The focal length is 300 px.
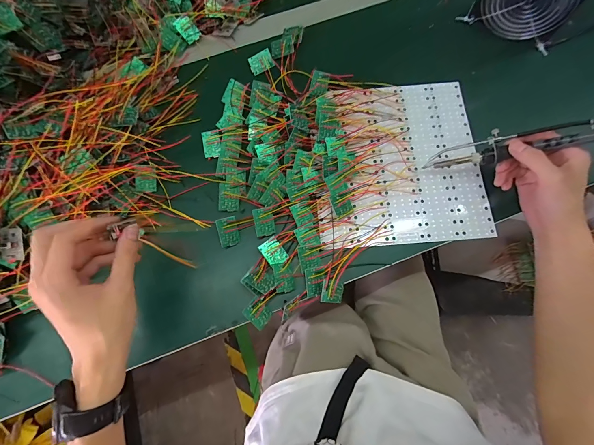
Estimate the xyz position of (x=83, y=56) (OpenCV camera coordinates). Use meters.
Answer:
(-0.334, -0.261, 0.478)

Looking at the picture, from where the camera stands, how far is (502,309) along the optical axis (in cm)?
106.4

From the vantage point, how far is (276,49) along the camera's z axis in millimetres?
470

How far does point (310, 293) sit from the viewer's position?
36.9 centimetres

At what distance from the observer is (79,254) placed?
29.6 cm

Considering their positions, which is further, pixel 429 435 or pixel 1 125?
pixel 429 435

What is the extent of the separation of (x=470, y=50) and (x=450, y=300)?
0.85 meters

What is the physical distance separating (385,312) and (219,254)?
0.28 metres

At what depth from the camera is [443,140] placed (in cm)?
43.3

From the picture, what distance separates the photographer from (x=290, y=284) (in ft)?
1.23

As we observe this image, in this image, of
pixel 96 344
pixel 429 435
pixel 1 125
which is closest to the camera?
pixel 96 344

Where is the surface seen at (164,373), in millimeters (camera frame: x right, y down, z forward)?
(-446, 508, 1027)

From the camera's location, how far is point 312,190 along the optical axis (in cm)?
40.6

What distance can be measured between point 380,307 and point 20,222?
49.6cm

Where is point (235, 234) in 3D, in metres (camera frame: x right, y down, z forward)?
(-0.080, 0.016, 0.392)

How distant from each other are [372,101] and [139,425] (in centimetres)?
117.4

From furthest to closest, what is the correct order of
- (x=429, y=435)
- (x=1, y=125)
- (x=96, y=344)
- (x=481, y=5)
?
(x=481, y=5) > (x=429, y=435) > (x=1, y=125) > (x=96, y=344)

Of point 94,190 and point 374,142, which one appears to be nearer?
point 94,190

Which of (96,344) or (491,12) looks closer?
(96,344)

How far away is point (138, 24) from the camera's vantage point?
0.46 meters

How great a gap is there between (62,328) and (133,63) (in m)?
0.39

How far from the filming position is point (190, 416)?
102.3 cm

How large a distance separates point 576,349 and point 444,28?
46.5 centimetres
